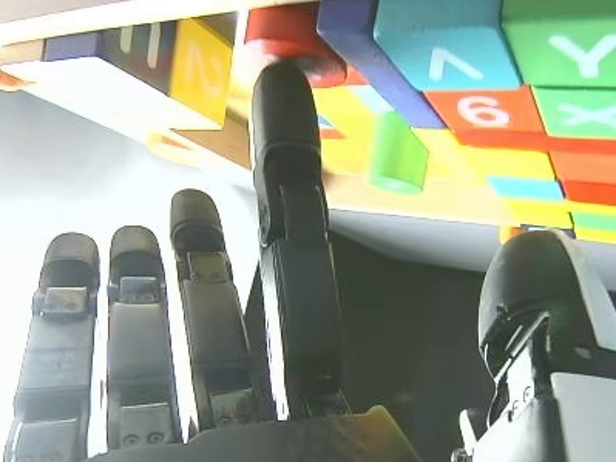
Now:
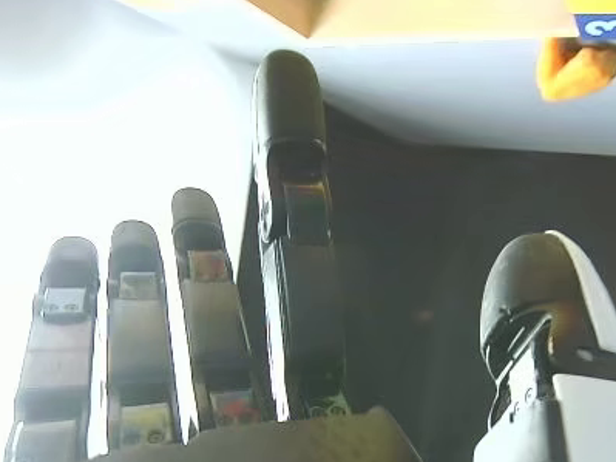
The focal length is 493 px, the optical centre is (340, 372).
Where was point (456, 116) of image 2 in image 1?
[437, 247]
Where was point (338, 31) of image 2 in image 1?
[342, 199]
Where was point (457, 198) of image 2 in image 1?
[438, 311]
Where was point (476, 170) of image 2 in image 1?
[455, 289]
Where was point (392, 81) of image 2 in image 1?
[383, 219]
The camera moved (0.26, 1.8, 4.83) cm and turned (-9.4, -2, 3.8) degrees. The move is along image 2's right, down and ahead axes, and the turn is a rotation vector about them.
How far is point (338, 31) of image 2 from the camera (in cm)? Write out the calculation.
Same point in image 1: (342, 199)
Lens distortion: too large to triangulate
Depth by eye: about 28.0 cm
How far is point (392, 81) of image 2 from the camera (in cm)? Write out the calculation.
Same point in image 1: (383, 219)
Lens distortion: too large to triangulate
Depth by eye: about 46.6 cm
